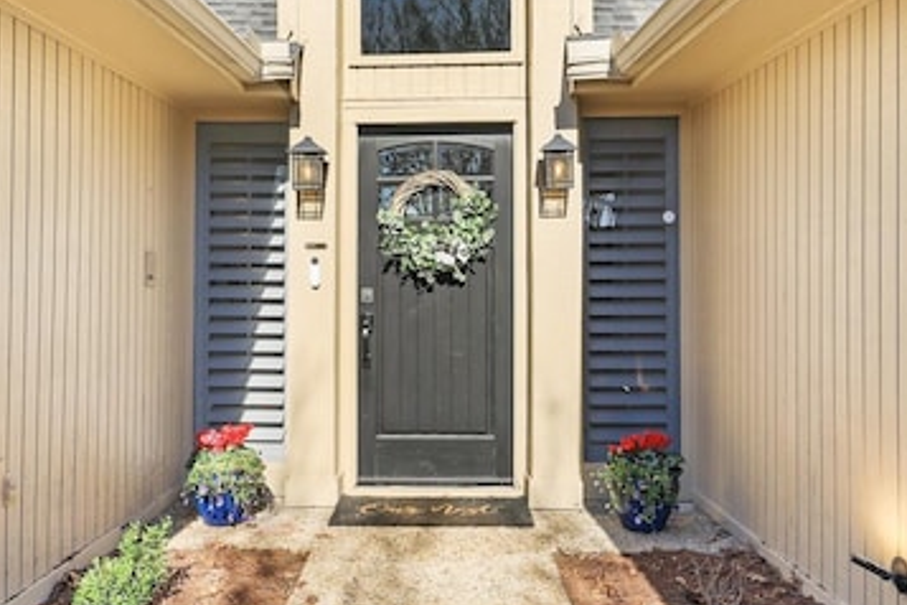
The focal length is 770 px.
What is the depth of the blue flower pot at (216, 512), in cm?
407.4
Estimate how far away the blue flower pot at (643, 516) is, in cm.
394.7
